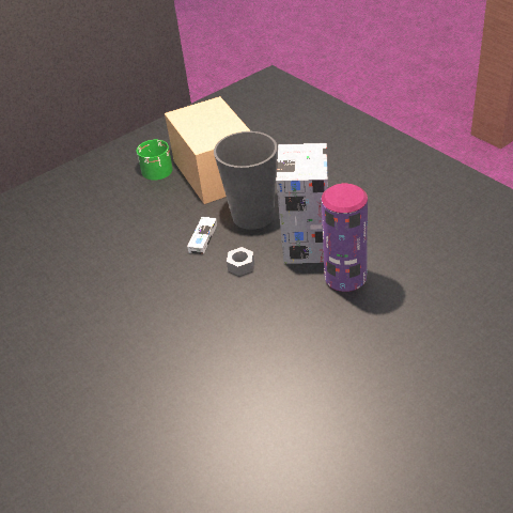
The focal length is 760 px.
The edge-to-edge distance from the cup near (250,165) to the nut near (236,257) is 5 cm.
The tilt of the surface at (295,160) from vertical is 90 degrees.
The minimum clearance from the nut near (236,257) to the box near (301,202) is 4 cm.
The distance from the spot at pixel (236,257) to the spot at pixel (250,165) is 14 cm.
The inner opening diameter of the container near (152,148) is 4 cm.
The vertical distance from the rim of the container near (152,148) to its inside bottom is 4 cm.
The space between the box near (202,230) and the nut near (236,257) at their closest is 4 cm.
